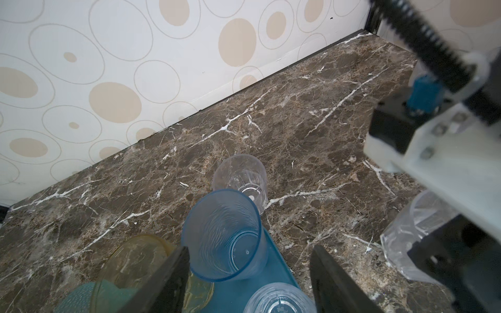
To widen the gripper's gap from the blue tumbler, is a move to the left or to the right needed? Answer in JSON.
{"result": "right"}
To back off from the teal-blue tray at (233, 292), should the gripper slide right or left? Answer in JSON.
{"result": "right"}
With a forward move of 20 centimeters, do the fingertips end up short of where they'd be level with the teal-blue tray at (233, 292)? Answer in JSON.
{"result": false}
